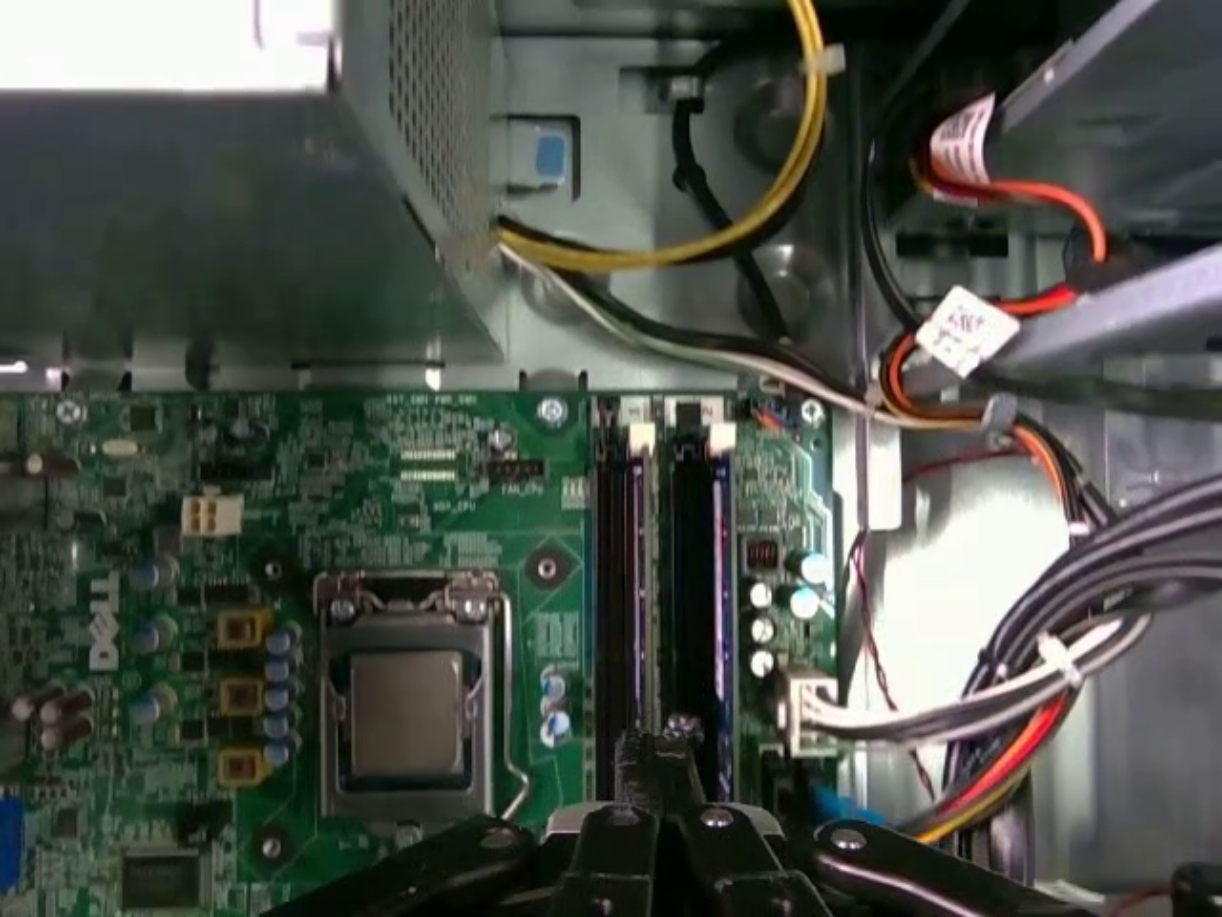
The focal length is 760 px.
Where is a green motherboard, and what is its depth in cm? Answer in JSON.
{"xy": [440, 509], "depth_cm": 21.0}
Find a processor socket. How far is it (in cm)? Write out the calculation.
Pixel: (409, 709)
Endpoints: (405, 652), (405, 780)
Size in the image = 780 - 652 = 128 px
True size ≈ 3.4 cm
Depth = focal length × true size / size in the image = 760 × 3.4 / 128 = 20.2 cm
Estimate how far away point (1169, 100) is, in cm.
14.5
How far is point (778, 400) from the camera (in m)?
0.212
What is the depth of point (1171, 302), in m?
0.104
